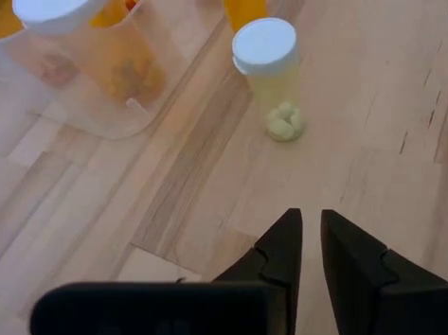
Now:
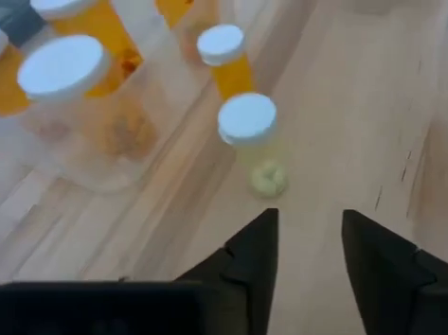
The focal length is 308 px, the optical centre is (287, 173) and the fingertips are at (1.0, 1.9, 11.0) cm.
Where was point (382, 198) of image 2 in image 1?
[407, 142]
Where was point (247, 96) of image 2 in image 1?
[265, 22]
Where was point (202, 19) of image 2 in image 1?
out of view
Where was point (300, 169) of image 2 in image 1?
[319, 110]
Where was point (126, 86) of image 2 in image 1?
[130, 19]
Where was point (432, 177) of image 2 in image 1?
out of view
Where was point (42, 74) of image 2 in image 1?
[36, 0]
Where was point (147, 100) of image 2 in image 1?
[152, 40]
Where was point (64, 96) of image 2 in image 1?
[65, 23]
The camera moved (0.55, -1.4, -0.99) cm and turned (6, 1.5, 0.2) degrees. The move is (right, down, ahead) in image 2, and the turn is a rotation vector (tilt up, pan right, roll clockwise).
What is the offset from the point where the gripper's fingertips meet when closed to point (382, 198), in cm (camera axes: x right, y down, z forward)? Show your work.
Match in image 1: (407, 142)
Lens distortion: small
With the camera's turn undone = (407, 142) rotated by (-6, -1.5, -0.2) degrees = (397, 174)
Parallax in y = 174 - 198 = -24 px
Pixels from centre = 174 - 173 = 1 px
Depth = (focal length · move down - pixels from centre · move ahead) / parallax = (308 · (-1.4) - 1 · (-0.99)) / (-24) = (-431.2 - (-0.99)) / (-24) = -430.21 / (-24) = 17.9 cm
Right of the camera = (x - centre x) · depth / focal length = (382 - 287) · 17.9 / 308 = 5.5 cm
Down from the camera = (y - centre y) · depth / focal length = (198 - 173) · 17.9 / 308 = 1.5 cm
From the fingertips = (right, down, depth) - fingertips = (5.5, 1.5, 17.9) - (1.0, 1.9, 11.0) = (4.5, -0.4, 6.9) cm
Would closing now pinch that exact spot? no
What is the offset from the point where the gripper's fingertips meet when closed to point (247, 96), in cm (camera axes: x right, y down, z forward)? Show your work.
Match in image 1: (265, 22)
Lens distortion: small
With the camera's turn undone = (265, 22) rotated by (-6, -1.5, -0.2) degrees = (258, 60)
Parallax in y = 60 - 96 = -36 px
Pixels from centre = 60 - 173 = -113 px
Depth = (focal length · move down - pixels from centre · move ahead) / parallax = (308 · (-1.4) - (-113) · (-0.99)) / (-36) = (-431.2 - 111.87) / (-36) = -543.07 / (-36) = 15.1 cm
Right of the camera = (x - centre x) · depth / focal length = (247 - 287) · 15.1 / 308 = -2.0 cm
Down from the camera = (y - centre y) · depth / focal length = (96 - 173) · 15.1 / 308 = -3.8 cm
From the fingertips = (right, down, depth) - fingertips = (-2.0, -3.8, 15.1) - (1.0, 1.9, 11.0) = (-3.0, -5.7, 4.1) cm
Would closing now pinch that exact spot? no
